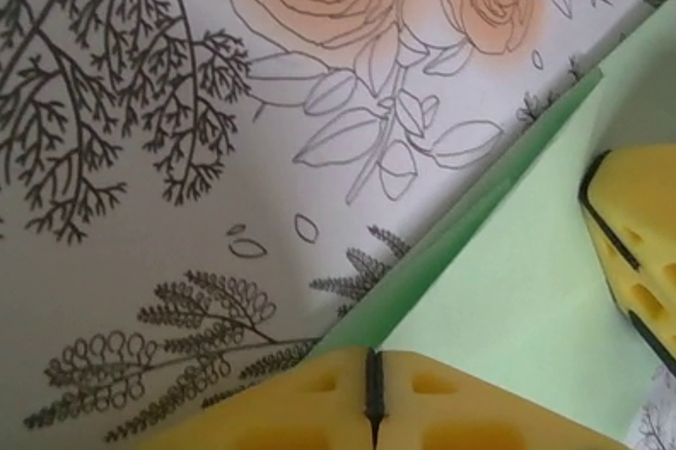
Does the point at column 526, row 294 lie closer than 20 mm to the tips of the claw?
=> no
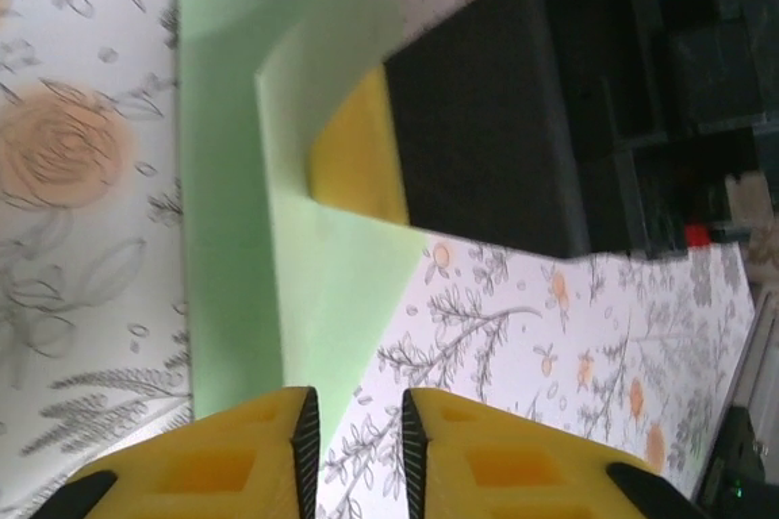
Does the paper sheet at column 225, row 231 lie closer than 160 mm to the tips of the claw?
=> yes
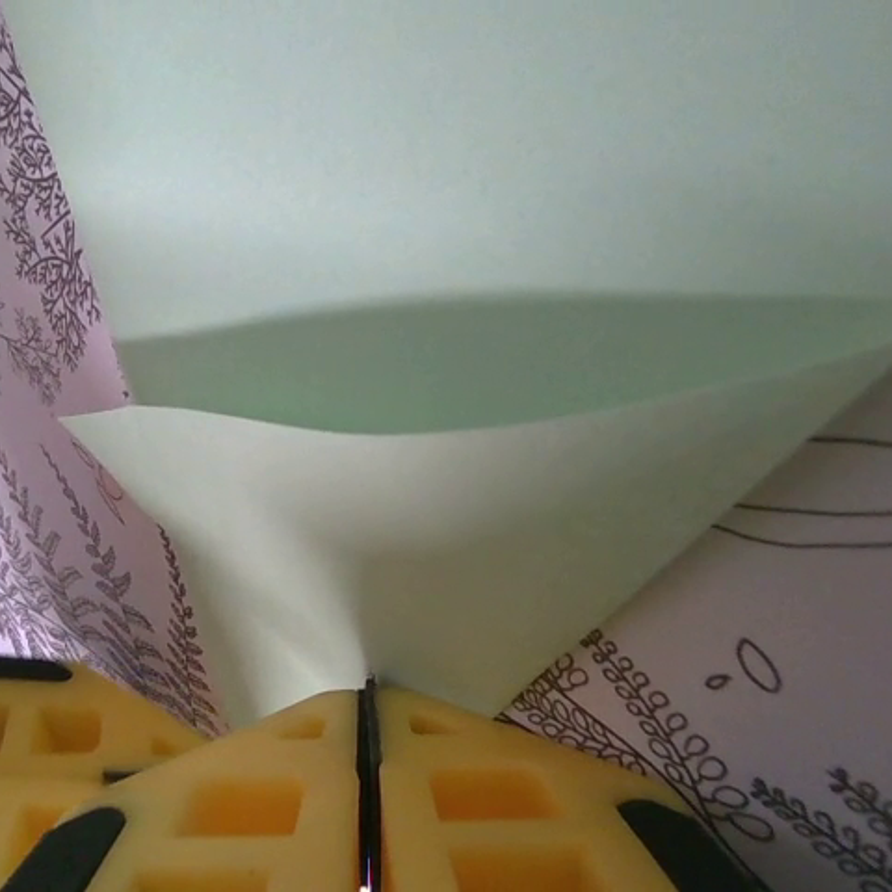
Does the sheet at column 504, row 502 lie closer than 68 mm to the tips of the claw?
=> yes
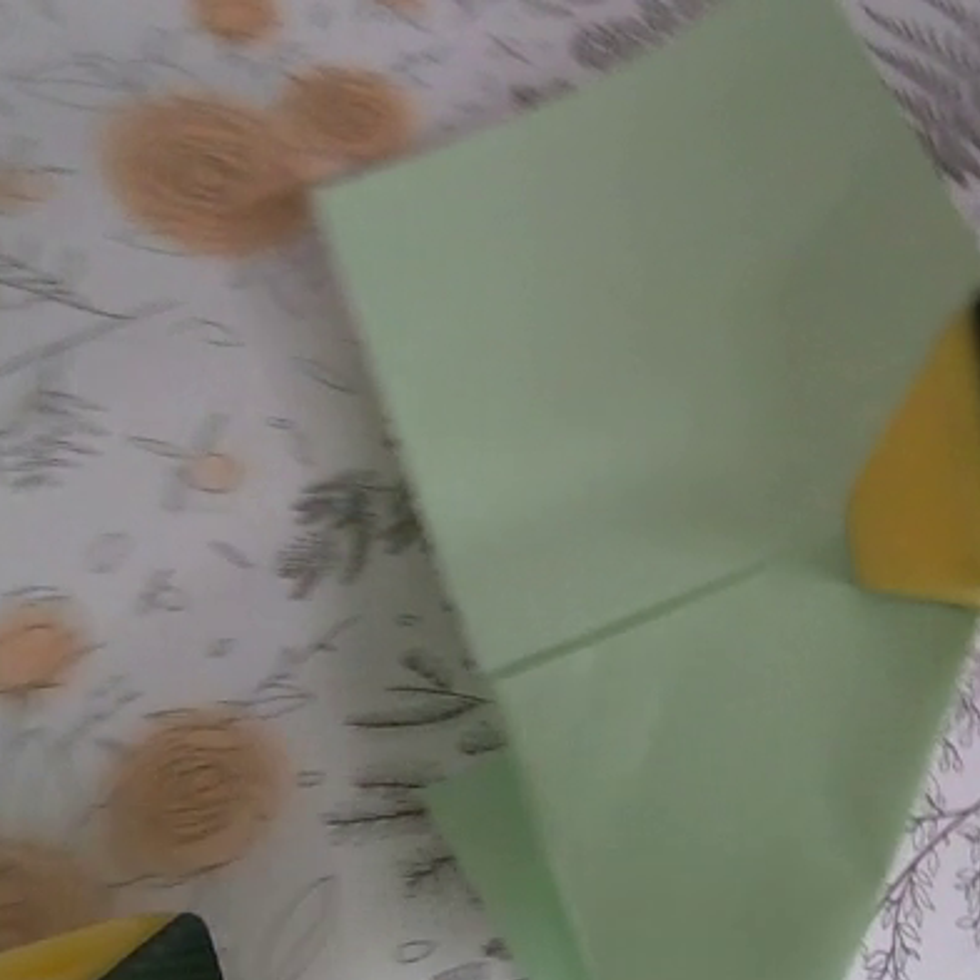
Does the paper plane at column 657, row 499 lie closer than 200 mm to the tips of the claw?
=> yes
